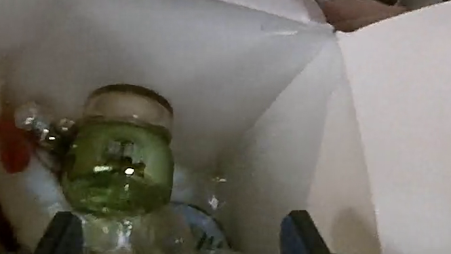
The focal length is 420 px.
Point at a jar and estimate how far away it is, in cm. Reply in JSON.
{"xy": [117, 166], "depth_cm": 16.4}
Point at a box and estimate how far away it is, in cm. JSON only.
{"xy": [419, 132], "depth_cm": 12.0}
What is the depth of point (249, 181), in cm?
20.8
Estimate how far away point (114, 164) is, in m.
0.164
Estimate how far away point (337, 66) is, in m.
0.152
